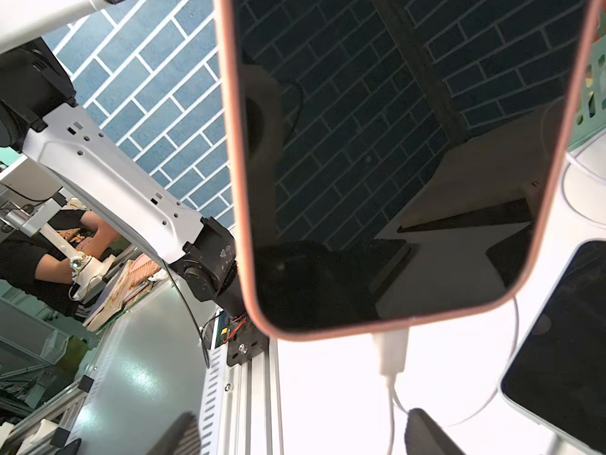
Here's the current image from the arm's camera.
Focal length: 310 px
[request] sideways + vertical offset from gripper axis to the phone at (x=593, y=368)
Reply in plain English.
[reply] The alignment correction needed for the phone at (x=593, y=368) in gripper coordinates is 19.9 centimeters right and 7.2 centimeters down.
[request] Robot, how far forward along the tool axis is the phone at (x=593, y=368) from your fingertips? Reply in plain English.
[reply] In the pointing direction, the distance still to close between the jaws and the phone at (x=593, y=368) is 8.6 centimeters.
